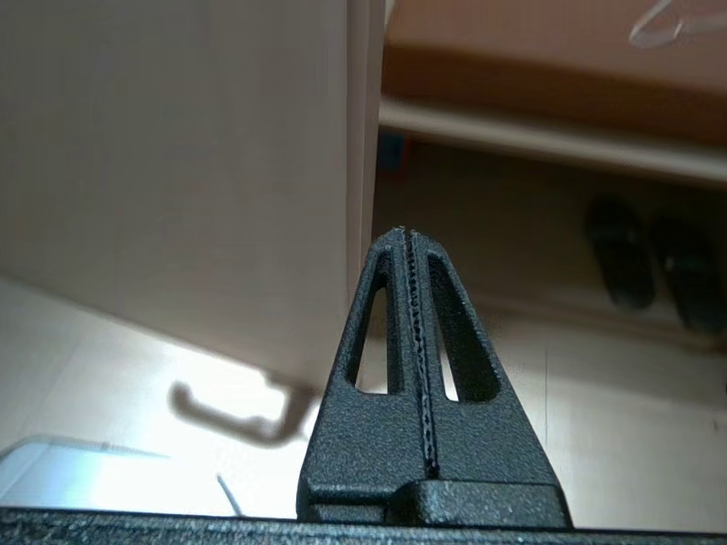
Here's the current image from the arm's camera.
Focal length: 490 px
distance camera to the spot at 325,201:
19.2 inches.
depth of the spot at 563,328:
39.2 inches.
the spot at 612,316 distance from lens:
37.7 inches.
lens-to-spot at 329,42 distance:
13.7 inches.
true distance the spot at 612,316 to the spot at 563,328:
3.7 inches.
